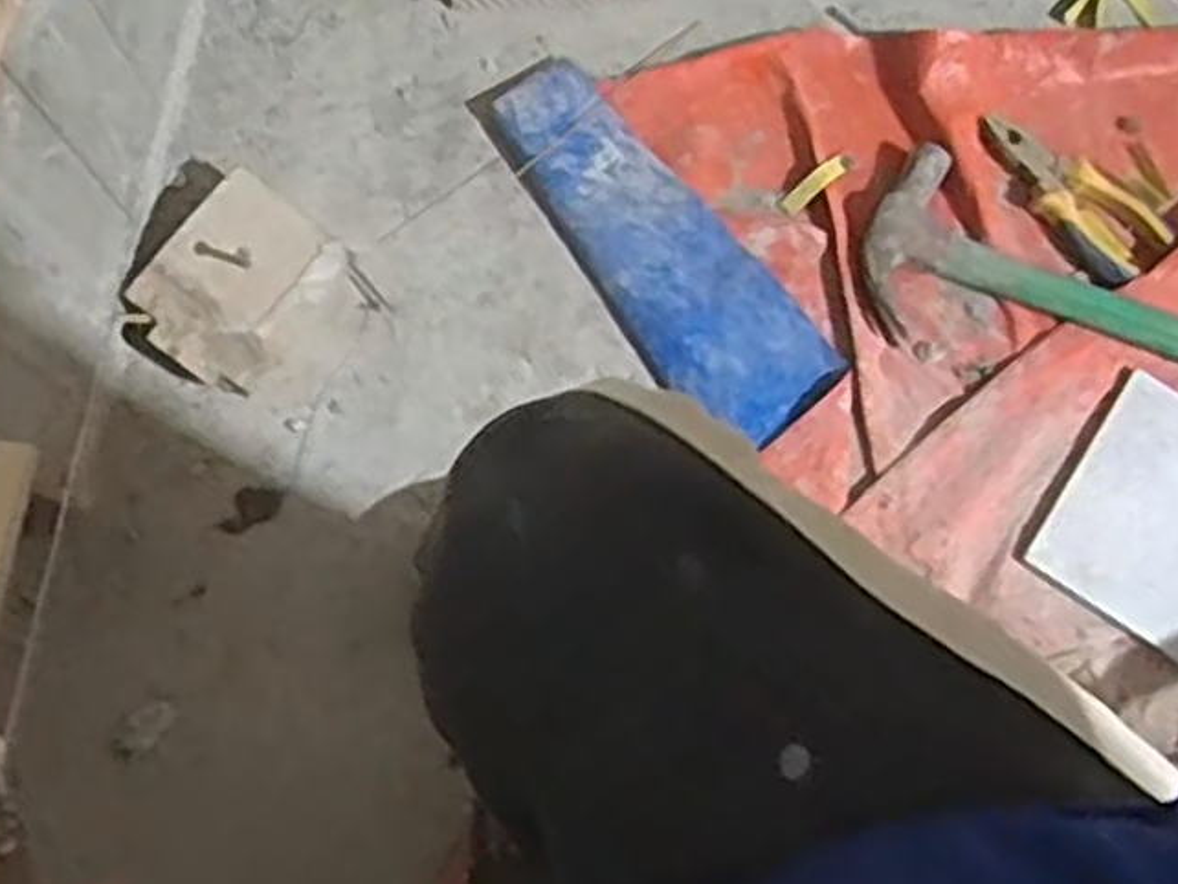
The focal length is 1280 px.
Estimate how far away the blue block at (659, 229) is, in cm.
82.6
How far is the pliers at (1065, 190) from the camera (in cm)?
83.8
